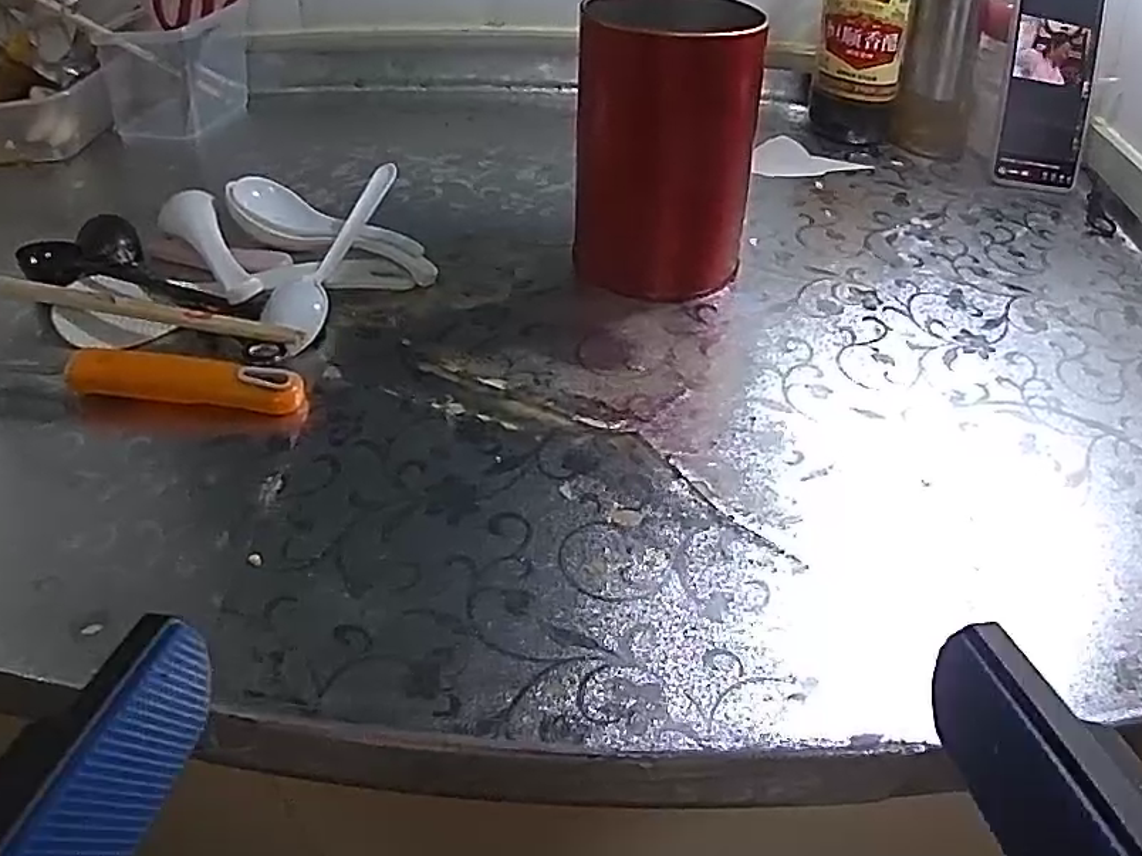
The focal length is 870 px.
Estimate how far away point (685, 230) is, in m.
0.42
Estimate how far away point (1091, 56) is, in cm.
52.9
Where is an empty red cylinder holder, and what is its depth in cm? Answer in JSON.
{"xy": [669, 139], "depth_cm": 39.6}
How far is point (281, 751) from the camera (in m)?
0.26
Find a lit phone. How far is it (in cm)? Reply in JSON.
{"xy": [1047, 75], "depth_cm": 53.9}
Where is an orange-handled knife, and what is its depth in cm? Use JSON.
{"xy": [185, 379], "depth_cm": 36.7}
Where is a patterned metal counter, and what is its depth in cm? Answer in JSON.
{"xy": [904, 389], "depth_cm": 39.1}
